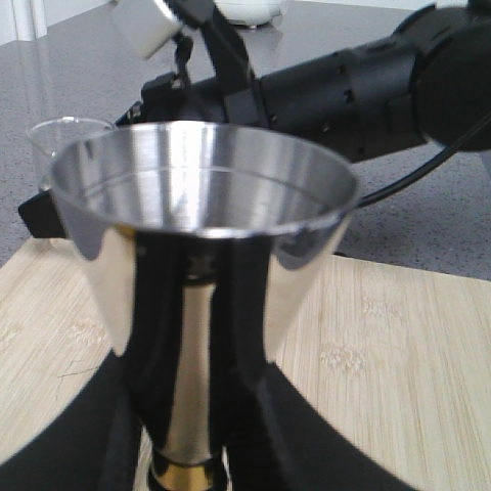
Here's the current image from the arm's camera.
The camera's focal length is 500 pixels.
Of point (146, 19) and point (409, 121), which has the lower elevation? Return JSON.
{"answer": "point (409, 121)"}
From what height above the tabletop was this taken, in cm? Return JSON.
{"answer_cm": 19.9}
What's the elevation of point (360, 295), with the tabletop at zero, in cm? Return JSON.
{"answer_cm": 1.9}
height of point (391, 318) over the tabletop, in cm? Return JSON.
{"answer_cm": 1.9}
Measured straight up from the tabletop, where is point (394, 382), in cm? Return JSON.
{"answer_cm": 1.9}
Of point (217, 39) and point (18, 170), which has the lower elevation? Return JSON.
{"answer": "point (18, 170)"}
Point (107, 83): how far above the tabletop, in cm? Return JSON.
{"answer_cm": 0.0}
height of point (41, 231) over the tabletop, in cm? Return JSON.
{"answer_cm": 3.9}
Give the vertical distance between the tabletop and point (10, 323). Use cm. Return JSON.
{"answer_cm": 1.8}
